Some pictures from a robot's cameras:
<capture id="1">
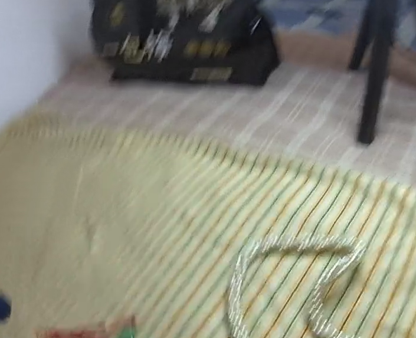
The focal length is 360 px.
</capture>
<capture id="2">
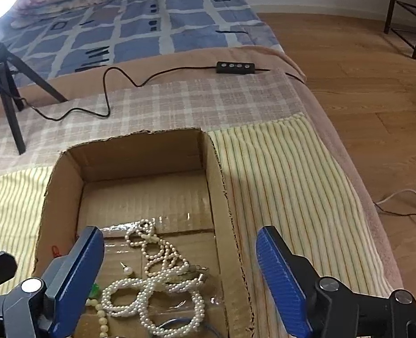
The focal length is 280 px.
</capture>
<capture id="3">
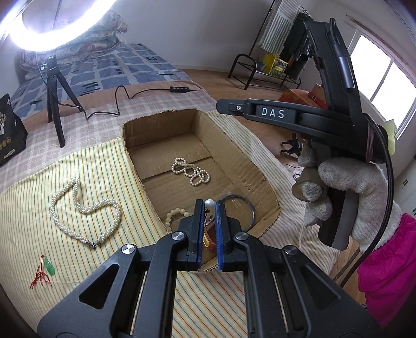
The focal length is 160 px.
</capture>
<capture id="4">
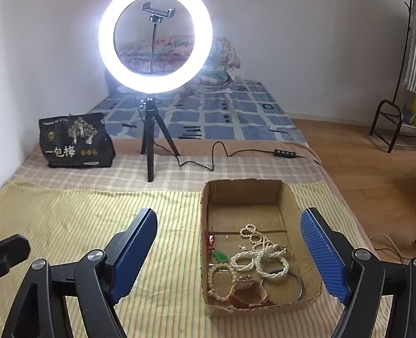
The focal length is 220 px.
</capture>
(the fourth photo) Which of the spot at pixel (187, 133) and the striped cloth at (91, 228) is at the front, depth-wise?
the striped cloth at (91, 228)

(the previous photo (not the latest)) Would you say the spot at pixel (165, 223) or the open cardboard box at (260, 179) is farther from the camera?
the open cardboard box at (260, 179)

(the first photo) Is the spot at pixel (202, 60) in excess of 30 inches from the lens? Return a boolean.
false

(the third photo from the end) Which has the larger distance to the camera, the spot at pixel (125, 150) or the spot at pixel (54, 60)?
the spot at pixel (54, 60)

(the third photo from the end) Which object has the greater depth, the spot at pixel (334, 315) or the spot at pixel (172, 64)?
the spot at pixel (172, 64)

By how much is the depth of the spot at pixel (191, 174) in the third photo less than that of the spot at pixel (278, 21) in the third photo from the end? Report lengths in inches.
42.5 inches

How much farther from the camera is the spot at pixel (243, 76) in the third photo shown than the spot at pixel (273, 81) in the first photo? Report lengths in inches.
62.8 inches

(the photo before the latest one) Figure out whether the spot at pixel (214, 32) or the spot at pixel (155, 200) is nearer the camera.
the spot at pixel (155, 200)

